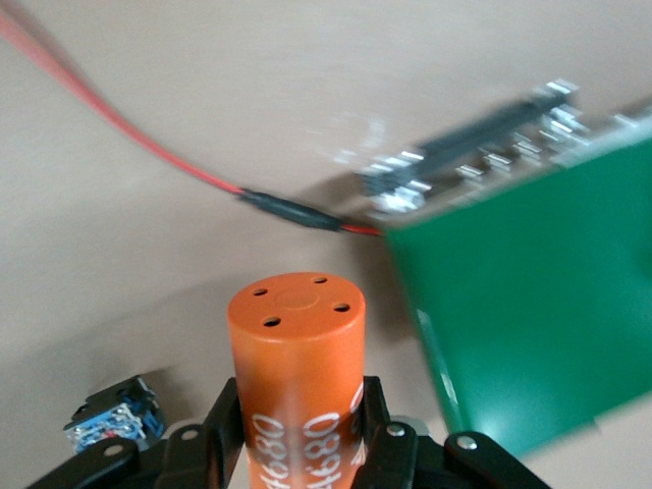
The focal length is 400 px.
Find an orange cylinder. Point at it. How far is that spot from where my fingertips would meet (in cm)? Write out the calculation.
Where the fingertips would meet: pixel (304, 398), depth ≈ 16.4 cm
Orange cylinder: pixel (295, 323), depth ≈ 11.7 cm
Ahead = object depth − fingertip depth = 11.7 − 16.4 = -4.7 cm
Right of the fingertips ≈ 0.0 cm
Down from the fingertips ≈ -4.0 cm
Total distance = √(ahead² + right² + down²) = √((-4.7)² + 0.0² + (-4.0)²) = 6.2 cm
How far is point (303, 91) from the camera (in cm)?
20.8
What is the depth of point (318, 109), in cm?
21.2
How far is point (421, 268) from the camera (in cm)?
17.5
